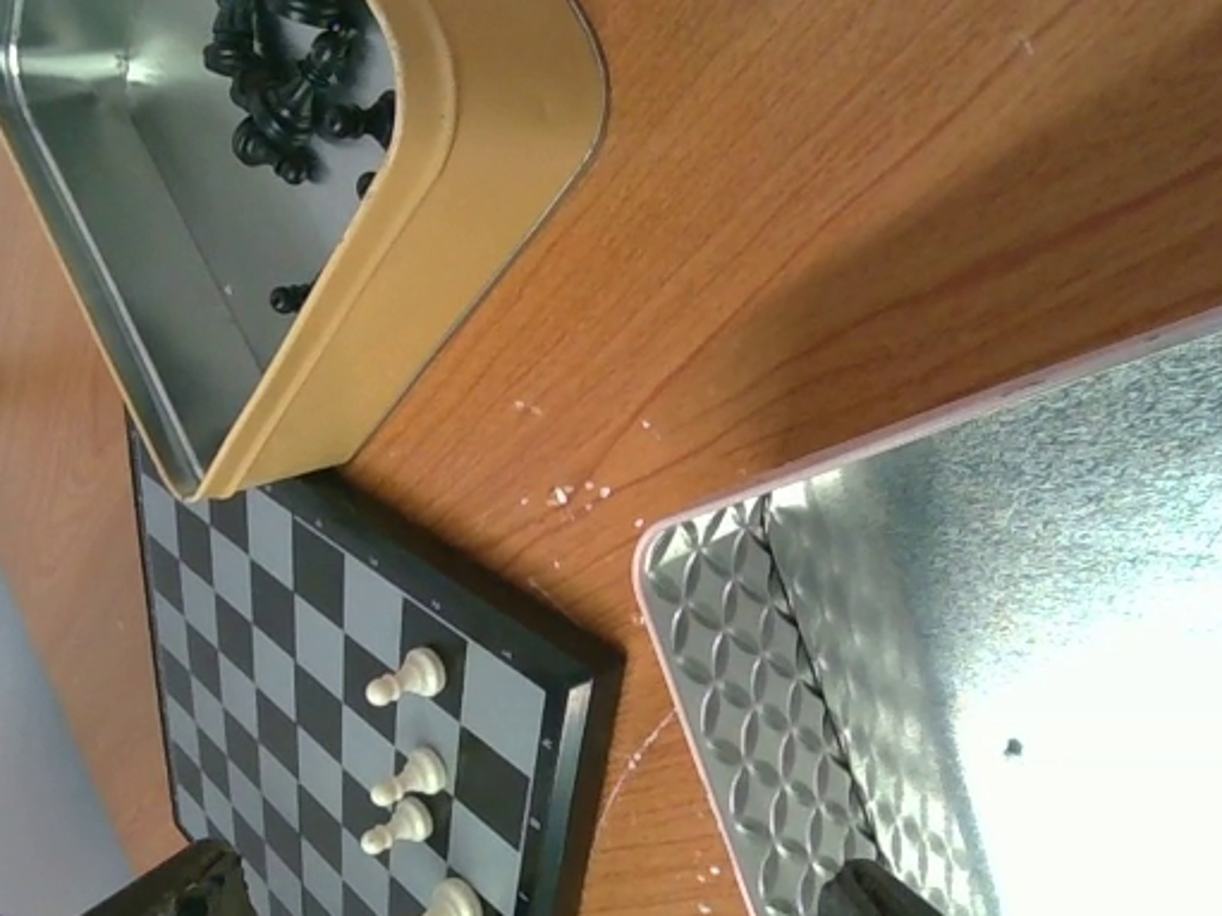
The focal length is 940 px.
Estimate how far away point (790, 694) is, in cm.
20.2
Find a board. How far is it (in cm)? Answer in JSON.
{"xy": [295, 591], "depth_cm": 35.0}
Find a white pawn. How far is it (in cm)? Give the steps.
Location: (422, 675)
Edges: (383, 704), (439, 660)
Span in pixels = sqrt((439 - 383)**2 + (704 - 660)**2) = 71 px
Real span ~ 2.2 cm
Distance from the camera = focal length * real span / span in pixels = 940 * 2.2 / 71 = 29.1 cm
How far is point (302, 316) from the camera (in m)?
0.22
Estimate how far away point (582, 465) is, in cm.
24.9
